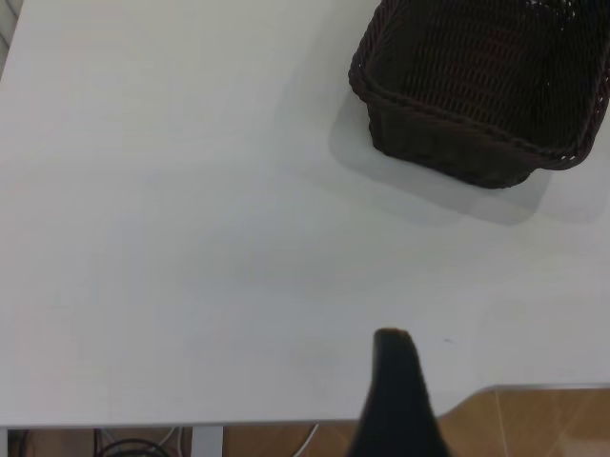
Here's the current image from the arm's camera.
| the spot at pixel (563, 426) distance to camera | 1.108 metres |
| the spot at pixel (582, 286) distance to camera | 0.495 metres |
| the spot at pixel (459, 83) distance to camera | 0.568 metres |
